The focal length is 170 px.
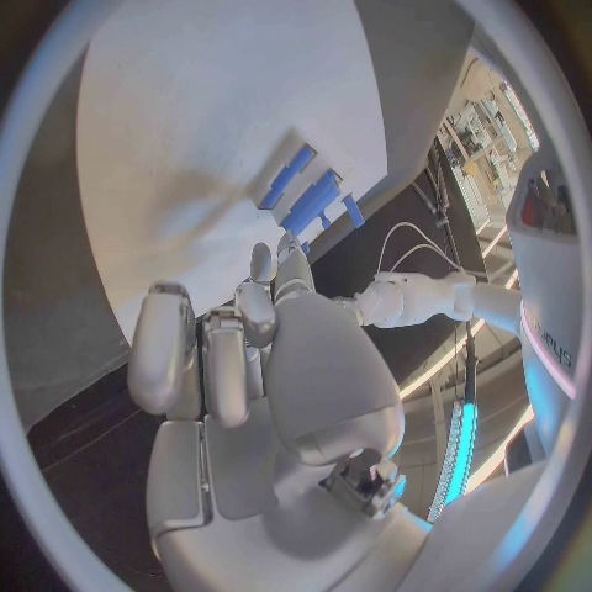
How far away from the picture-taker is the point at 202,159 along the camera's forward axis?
0.229 feet

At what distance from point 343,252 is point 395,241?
9.51 inches

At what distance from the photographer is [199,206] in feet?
0.315

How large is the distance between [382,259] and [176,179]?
2.523 feet

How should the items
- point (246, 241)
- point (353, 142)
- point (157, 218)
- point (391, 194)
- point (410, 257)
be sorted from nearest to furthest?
point (157, 218), point (353, 142), point (246, 241), point (391, 194), point (410, 257)

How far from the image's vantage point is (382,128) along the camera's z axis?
12.7 centimetres

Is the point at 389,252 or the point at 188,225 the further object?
the point at 389,252

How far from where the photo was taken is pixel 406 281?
0.340 meters

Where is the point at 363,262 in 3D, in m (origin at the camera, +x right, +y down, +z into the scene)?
(0.335, -0.122, 0.706)

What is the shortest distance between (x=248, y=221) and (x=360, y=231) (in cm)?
66.8

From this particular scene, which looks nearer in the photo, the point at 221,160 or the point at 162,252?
the point at 221,160

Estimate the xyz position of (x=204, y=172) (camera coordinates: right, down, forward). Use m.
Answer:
(-0.049, -0.056, 0.077)

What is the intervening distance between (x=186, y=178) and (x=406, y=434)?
3446 mm

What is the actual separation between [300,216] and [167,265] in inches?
4.84

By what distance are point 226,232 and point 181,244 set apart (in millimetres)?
42

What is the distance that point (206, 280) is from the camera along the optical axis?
193 mm

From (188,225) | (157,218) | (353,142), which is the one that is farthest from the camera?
(353,142)

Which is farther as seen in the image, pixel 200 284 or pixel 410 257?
pixel 410 257

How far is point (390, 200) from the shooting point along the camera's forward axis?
590 millimetres

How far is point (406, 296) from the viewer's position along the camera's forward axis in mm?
334

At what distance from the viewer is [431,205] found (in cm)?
51.5

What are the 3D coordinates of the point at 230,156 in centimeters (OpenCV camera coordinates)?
(-3.4, -6.5, 7.9)

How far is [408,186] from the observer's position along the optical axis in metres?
0.547
